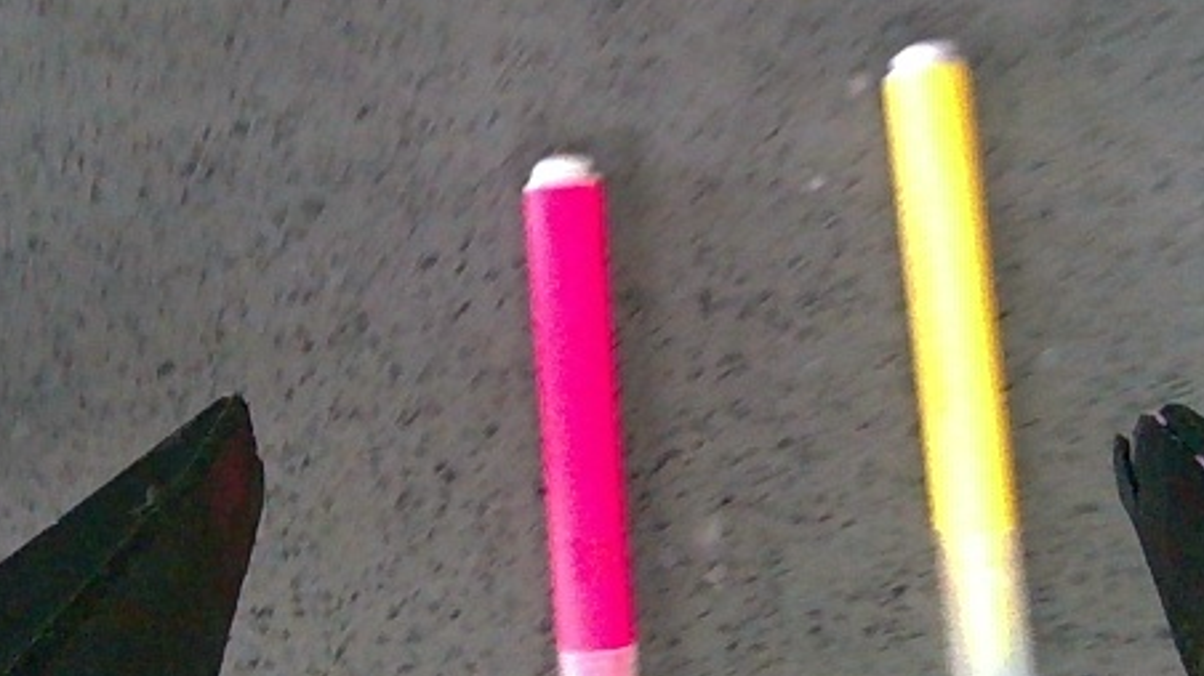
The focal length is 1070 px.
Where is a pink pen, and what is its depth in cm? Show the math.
Location: (566, 190)
Edges: (546, 493), (623, 487)
Size in the image = sqrt((623 - 546)^2 + (493 - 487)^2) = 77 px
Real size: about 1.5 cm
Distance from the camera = focal length * real size / size in the image = 1070 * 1.5 / 77 = 20.8 cm
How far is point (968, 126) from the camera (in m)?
0.211
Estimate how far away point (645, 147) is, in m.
0.224
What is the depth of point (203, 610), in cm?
8.9
